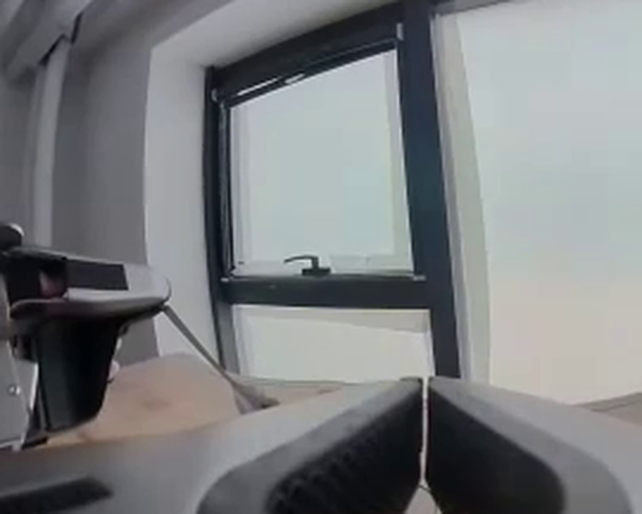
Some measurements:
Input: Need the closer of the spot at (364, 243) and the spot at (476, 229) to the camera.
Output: The spot at (476, 229).
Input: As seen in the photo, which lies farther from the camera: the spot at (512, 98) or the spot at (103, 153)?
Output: The spot at (103, 153).
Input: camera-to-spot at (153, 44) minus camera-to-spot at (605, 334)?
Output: ~47.8 cm.
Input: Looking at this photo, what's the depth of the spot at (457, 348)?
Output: ~91.6 cm.
